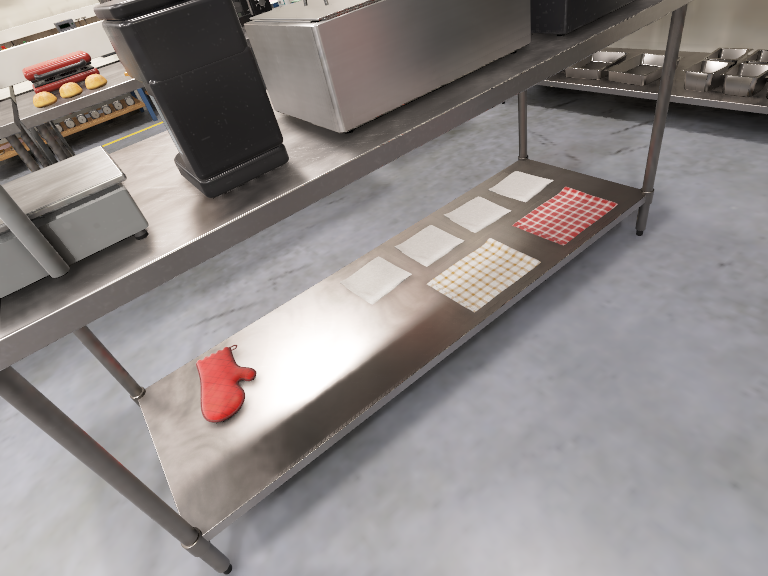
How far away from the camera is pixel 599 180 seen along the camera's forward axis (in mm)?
1892

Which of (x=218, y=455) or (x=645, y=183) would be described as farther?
(x=645, y=183)

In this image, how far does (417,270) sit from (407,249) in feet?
0.476

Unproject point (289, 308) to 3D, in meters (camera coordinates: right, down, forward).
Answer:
(-0.350, 0.076, 1.676)

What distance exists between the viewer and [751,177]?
201.9 centimetres

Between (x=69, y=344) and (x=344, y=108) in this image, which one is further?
(x=69, y=344)

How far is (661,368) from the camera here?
139.2cm

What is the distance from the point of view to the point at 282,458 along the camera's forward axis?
1199 mm

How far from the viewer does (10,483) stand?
62.31 inches

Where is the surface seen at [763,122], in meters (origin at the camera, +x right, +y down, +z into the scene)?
(1.972, -0.860, 2.347)

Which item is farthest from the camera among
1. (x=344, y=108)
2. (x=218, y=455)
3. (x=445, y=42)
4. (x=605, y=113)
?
(x=605, y=113)

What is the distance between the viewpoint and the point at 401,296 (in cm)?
159.5

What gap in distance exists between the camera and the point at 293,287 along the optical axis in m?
2.112

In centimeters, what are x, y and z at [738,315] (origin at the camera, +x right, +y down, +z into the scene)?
(116.1, 9.0, 148.0)

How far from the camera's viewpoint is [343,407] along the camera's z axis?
1.284 metres

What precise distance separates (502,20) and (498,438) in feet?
3.600

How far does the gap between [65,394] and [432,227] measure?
1675 millimetres

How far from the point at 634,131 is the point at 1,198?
9.358 feet

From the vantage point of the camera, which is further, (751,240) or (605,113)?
(605,113)

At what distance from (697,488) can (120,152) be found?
1705 mm

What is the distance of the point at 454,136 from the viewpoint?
3.026 metres

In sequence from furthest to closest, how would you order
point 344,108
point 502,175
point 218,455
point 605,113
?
point 605,113 → point 502,175 → point 218,455 → point 344,108

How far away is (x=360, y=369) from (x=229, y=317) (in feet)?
3.014
